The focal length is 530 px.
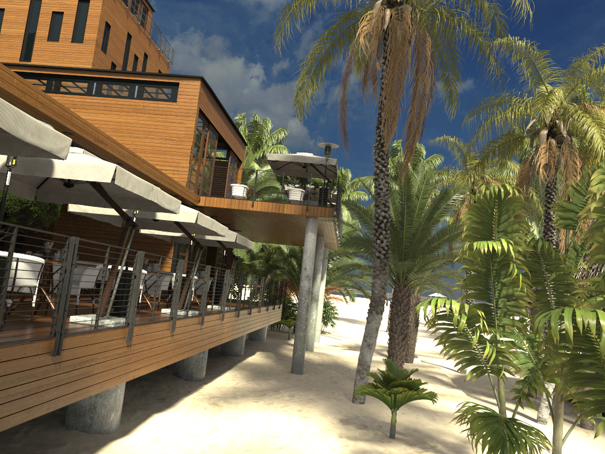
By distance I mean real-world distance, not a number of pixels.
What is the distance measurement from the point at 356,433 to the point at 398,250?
559cm

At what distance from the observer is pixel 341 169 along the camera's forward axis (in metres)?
56.4

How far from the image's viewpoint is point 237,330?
14149mm

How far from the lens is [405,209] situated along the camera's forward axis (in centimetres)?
1421

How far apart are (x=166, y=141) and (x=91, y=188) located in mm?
8900

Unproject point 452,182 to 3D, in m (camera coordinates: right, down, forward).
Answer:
(6.36, -1.88, 22.74)

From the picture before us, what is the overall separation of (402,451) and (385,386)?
4.41 feet

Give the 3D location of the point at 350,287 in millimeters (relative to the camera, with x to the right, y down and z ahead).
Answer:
(2795, 3523, 31067)

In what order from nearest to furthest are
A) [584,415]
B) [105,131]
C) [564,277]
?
[584,415]
[564,277]
[105,131]

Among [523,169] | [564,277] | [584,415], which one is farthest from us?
[523,169]

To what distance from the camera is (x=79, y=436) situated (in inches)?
306

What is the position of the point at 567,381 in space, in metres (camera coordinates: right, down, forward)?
(2.10, 1.22, 4.27)

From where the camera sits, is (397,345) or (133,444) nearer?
(133,444)

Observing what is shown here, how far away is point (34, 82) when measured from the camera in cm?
1772

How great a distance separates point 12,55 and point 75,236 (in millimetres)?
15196

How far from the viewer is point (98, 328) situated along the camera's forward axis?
6426mm

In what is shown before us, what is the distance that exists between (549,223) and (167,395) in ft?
33.1

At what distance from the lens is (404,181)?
14653 mm

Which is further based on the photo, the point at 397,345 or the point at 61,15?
the point at 61,15

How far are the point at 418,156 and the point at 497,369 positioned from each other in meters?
39.6

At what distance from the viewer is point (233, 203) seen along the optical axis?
54.8ft

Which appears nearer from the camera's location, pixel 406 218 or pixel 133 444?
pixel 133 444

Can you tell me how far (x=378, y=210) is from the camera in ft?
42.9
